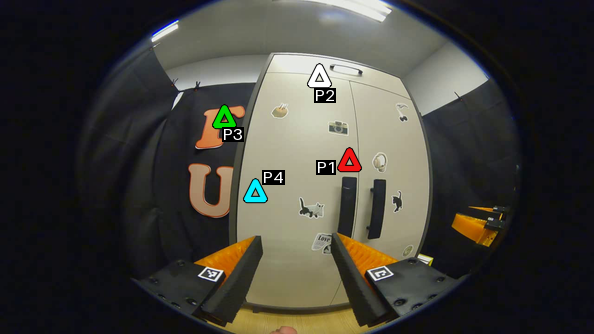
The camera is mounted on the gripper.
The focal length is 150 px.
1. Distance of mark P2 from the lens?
386 mm
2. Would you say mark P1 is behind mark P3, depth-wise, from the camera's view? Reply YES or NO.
NO
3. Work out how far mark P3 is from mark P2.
752 mm
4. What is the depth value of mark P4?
308 mm
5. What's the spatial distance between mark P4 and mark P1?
228 mm
